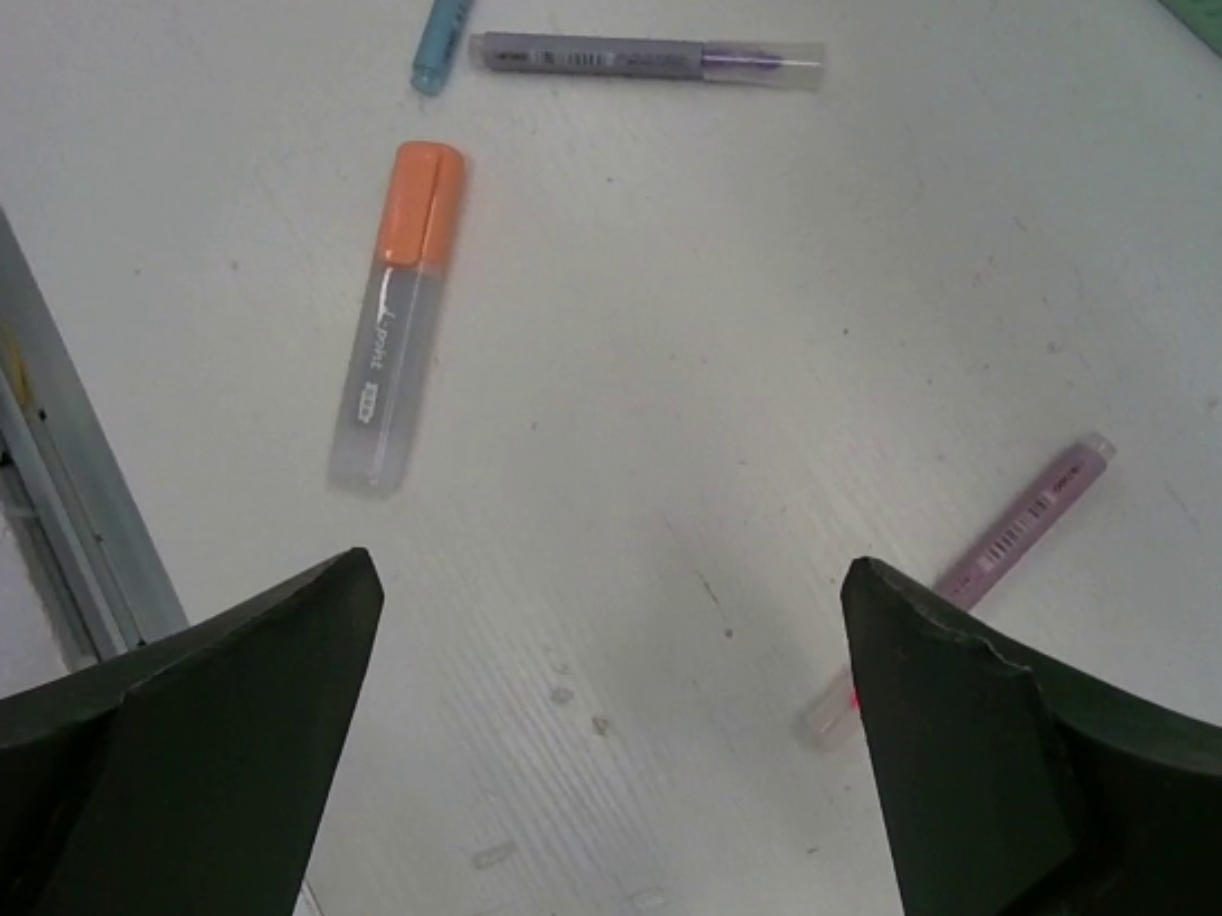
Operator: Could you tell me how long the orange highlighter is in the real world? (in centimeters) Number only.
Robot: 11.7
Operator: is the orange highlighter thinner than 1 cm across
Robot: nope
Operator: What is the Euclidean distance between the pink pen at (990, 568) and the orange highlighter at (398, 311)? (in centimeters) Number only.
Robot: 19.9
